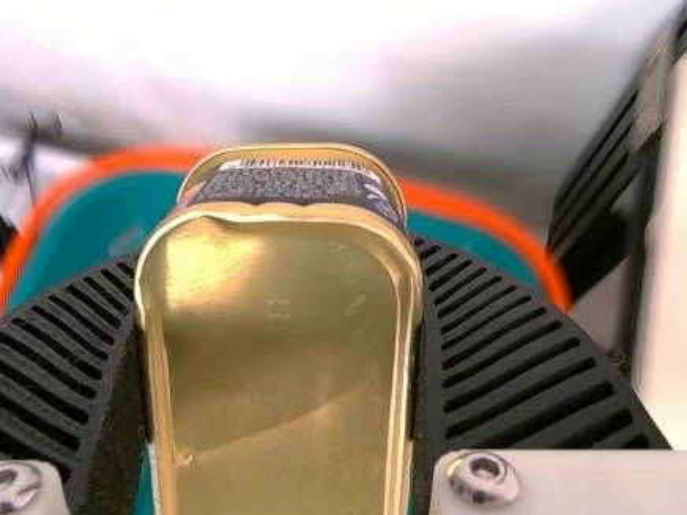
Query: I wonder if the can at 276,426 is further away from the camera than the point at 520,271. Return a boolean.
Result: False
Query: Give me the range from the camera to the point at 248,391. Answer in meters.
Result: Relative to the camera, the point at 248,391 sits at a depth of 0.107 meters.
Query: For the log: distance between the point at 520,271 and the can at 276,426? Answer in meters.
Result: The segment joining the point at 520,271 and the can at 276,426 has a length of 0.226 meters.
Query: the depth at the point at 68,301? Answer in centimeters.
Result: The range from the camera to the point at 68,301 is 10.5 centimeters.
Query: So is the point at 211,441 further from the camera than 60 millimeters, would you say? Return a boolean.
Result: True
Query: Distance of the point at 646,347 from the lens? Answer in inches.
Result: The distance between the lens and the point at 646,347 is 10.2 inches.
